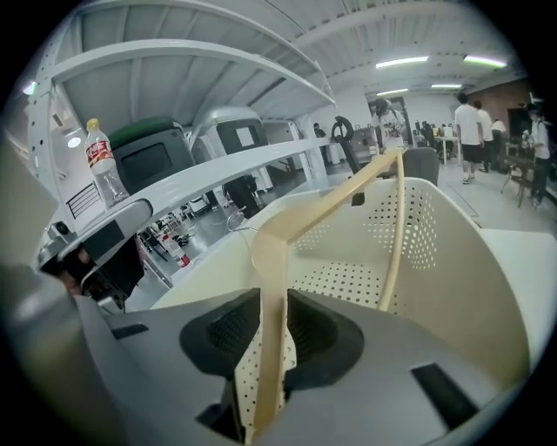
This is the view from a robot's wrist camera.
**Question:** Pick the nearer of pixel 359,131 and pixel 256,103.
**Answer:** Looks like pixel 256,103.

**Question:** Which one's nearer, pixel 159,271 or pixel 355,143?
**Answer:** That's pixel 159,271.

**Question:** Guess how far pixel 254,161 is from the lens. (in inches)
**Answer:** Roughly 13.2 inches from the viewpoint.

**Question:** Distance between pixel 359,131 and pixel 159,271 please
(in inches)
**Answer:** About 214.0 inches apart.

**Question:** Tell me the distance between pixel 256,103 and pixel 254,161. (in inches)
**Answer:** That's roughly 29.8 inches.

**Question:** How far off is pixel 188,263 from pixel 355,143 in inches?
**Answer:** About 205.0 inches, straight-line.

